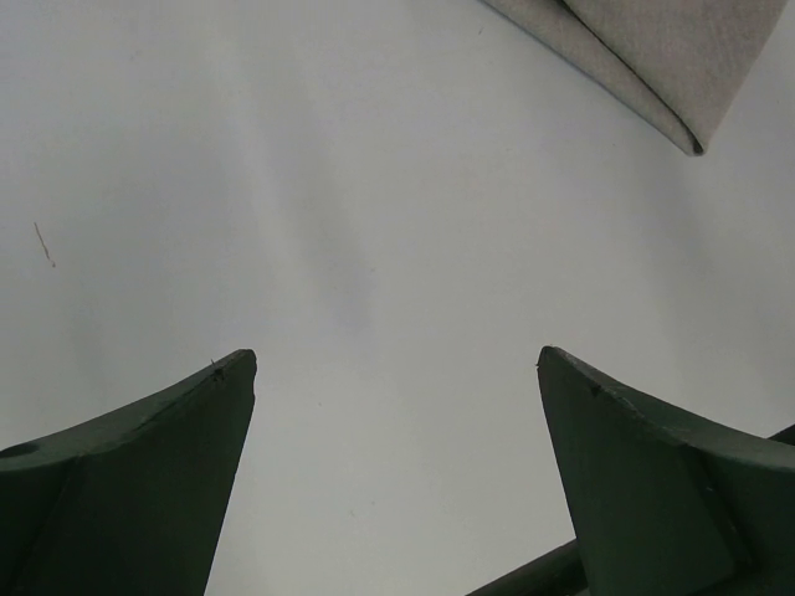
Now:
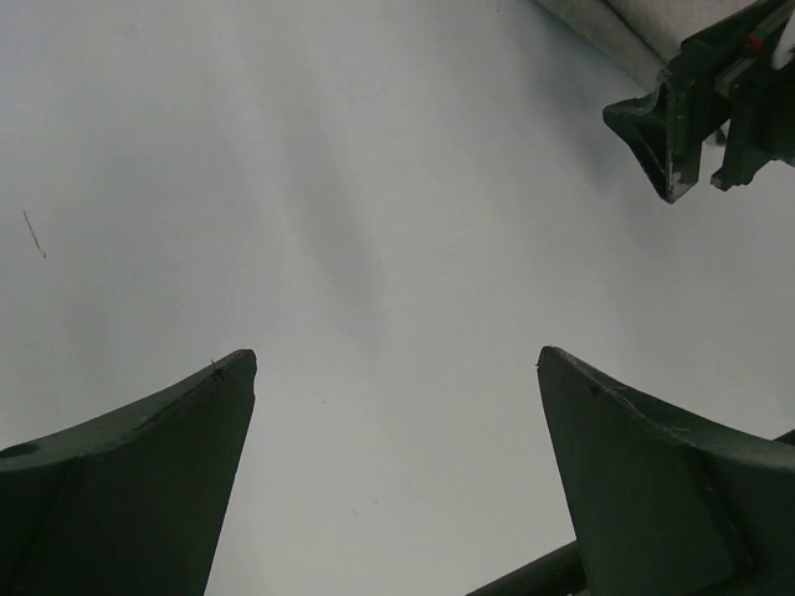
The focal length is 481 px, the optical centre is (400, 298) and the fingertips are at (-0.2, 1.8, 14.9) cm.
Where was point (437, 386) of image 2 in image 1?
[432, 386]
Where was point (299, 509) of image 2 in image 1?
[298, 508]
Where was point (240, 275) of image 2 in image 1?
[235, 280]
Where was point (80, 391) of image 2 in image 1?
[82, 393]
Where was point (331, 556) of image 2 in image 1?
[329, 556]
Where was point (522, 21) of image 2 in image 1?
[503, 42]
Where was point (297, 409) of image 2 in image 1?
[295, 408]
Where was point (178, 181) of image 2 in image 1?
[177, 194]
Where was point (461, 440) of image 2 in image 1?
[456, 439]
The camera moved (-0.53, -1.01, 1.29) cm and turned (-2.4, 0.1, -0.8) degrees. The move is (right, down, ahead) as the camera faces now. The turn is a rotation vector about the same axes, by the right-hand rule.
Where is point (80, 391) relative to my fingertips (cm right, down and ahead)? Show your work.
Match in image 1: (82, 393)
Lens distortion: small
With the camera's turn undone = (82, 393) rotated by (2.4, -0.1, 0.8) degrees = (82, 368)
Shift in y = 368 - 391 = -23 px
Pixels from centre = 368 - 298 = 70 px
Depth = (focal length * move down - pixels from centre * move ahead) / shift = (481 * (-1.01) - 70 * 1.29) / (-23) = (-485.81 - 90.3) / (-23) = -576.11 / (-23) = 25.0 cm
Right of the camera ~ -16.9 cm
Down from the camera ~ 4.9 cm
Offset = (right, down, depth) - fingertips = (-16.9, 4.9, 25.0) - (-0.2, 1.8, 14.9) = (-16.7, 3.1, 10.1) cm
Between the fingers? no
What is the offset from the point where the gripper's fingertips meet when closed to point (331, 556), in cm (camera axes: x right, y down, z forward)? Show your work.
Match in image 1: (329, 556)
Lens distortion: small
With the camera's turn undone = (329, 556) rotated by (2.4, -0.1, 0.8) degrees = (326, 530)
Shift in y = 530 - 556 = -26 px
Pixels from centre = 530 - 298 = 232 px
Depth = (focal length * move down - pixels from centre * move ahead) / shift = (481 * (-1.01) - 232 * 1.29) / (-26) = (-485.81 - 299.28) / (-26) = -785.09 / (-26) = 30.2 cm
Right of the camera ~ -4.4 cm
Down from the camera ~ 16.4 cm
Offset = (right, down, depth) - fingertips = (-4.4, 16.4, 30.2) - (-0.2, 1.8, 14.9) = (-4.2, 14.6, 15.3) cm
Between the fingers? no
